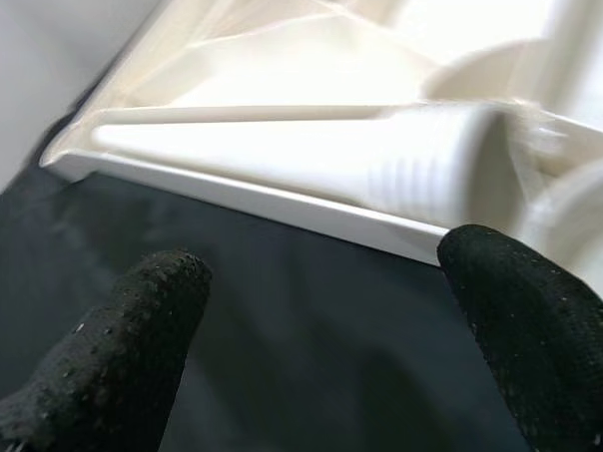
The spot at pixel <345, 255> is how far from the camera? Approximately 17.3cm
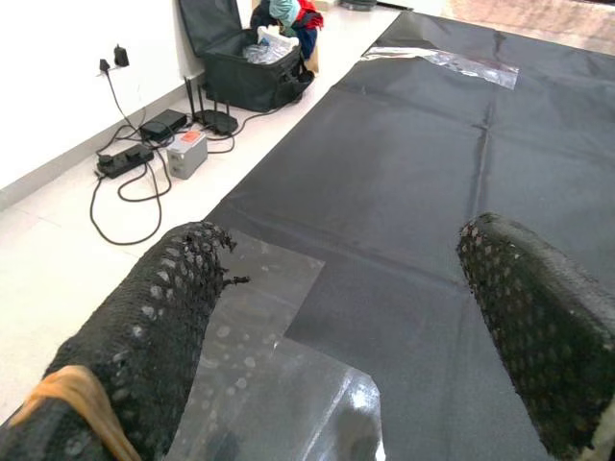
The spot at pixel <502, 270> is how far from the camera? Approximately 7.8cm
